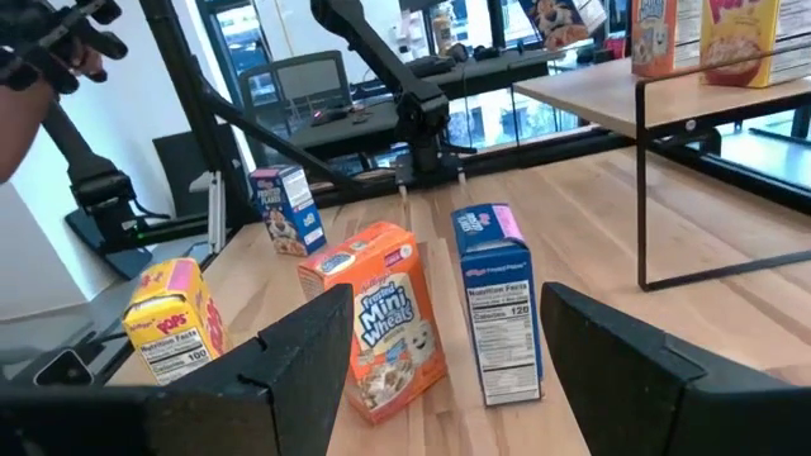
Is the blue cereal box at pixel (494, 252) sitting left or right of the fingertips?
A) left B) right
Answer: B
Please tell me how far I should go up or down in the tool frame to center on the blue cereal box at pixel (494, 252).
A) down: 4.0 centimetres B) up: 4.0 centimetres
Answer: A
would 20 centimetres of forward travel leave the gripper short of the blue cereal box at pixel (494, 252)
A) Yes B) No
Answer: B
